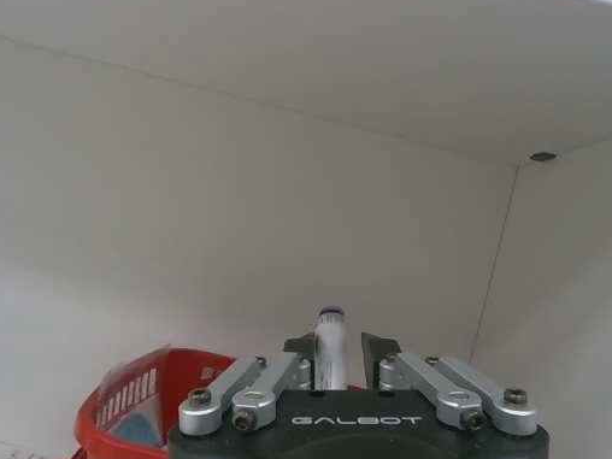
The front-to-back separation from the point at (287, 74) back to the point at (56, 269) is 8.3 cm.
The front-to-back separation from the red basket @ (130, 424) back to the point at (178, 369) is 6.0 cm.
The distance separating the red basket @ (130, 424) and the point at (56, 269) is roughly 15.7 cm.
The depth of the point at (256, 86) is 34.9 cm.
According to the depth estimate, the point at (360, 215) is 39.3 cm from the camera.
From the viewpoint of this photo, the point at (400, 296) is 39.2 cm away.
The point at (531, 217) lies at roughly 34.9 cm from the camera.
